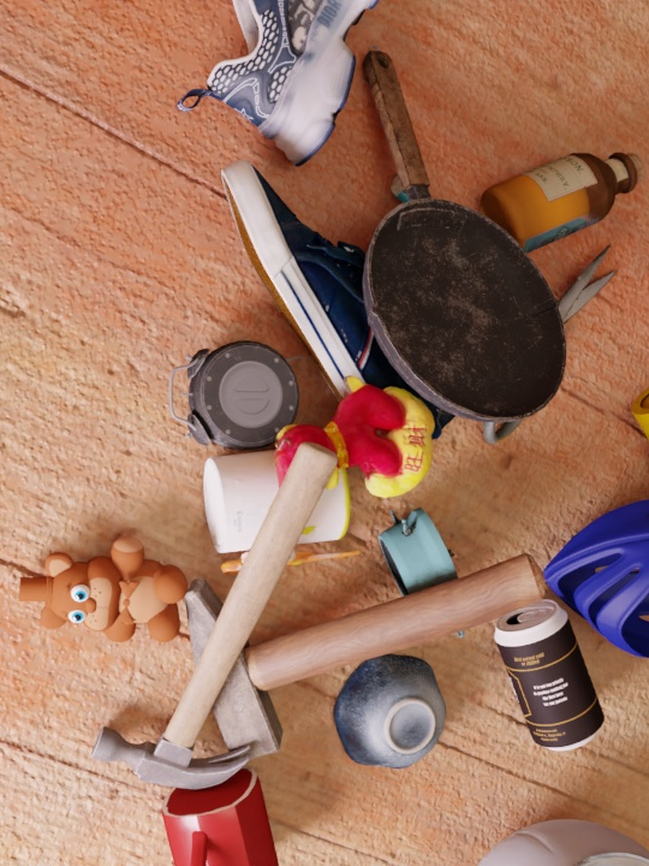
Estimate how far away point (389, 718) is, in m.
0.97
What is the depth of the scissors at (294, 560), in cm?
94.0
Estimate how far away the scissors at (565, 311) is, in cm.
102.8
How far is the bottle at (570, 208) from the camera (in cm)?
101.0
